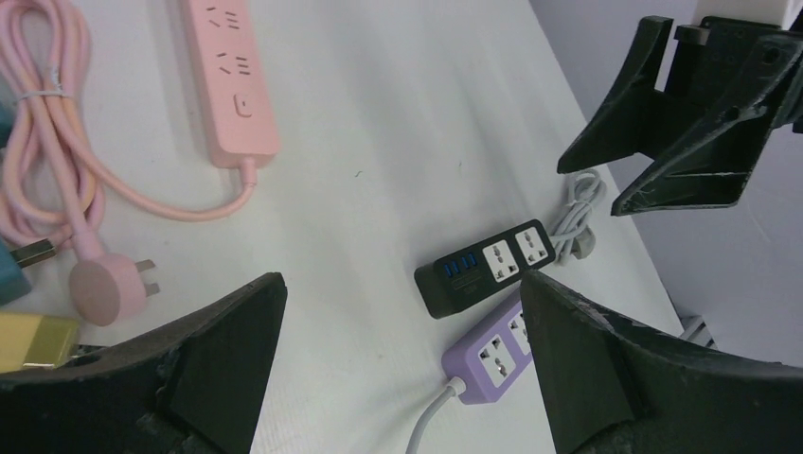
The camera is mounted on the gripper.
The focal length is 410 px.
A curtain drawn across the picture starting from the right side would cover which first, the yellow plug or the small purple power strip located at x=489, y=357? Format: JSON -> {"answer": "the small purple power strip"}
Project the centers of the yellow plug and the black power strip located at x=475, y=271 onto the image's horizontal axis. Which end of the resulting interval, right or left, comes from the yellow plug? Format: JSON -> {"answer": "left"}
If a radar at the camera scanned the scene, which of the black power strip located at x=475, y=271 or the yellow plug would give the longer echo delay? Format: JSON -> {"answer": "the black power strip"}
